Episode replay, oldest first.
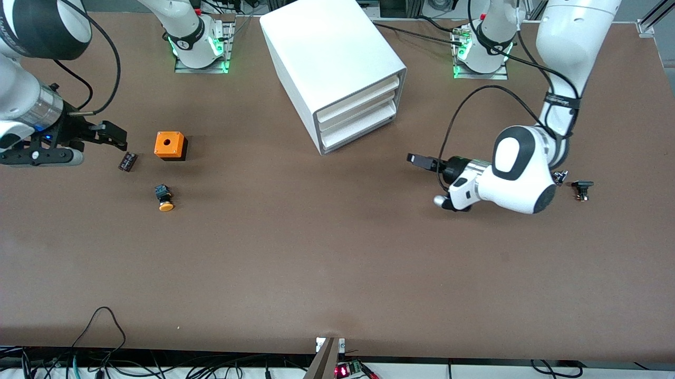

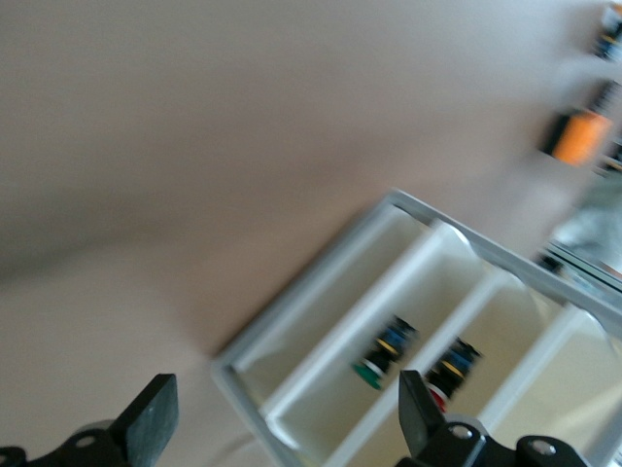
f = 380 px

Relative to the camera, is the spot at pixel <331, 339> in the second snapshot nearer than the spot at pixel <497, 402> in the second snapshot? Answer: No
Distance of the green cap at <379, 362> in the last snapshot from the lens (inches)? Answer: 15.6
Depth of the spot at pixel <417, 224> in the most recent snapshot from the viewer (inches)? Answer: 15.7
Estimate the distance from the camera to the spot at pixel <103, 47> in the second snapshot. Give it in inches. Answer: 7.4
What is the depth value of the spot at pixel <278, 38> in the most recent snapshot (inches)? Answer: 9.7
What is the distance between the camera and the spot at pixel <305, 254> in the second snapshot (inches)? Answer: 15.7
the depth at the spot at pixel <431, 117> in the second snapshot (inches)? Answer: 16.5
